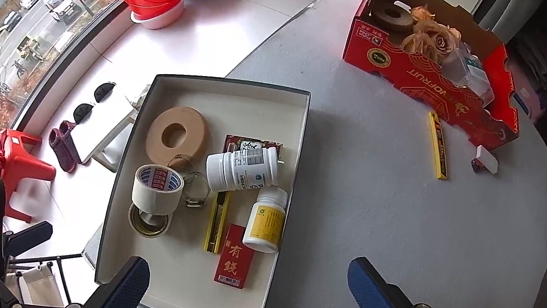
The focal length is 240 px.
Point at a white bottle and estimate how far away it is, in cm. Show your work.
Location: (244, 169)
Edge pixels: (207, 173), (278, 165)
Span in pixels = √((278 - 207)² + (173 - 165)²) = 71 px
Actual span ≈ 6.8 cm
Depth = focal length · actual span / span in pixels = 240 · 6.8 / 71 = 23.0 cm
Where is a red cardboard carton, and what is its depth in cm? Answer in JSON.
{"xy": [373, 49], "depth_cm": 24.6}
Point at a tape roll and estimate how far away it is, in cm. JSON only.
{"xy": [185, 119], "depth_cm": 28.2}
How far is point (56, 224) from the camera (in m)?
0.906
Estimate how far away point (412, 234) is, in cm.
24.8
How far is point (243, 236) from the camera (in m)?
0.257
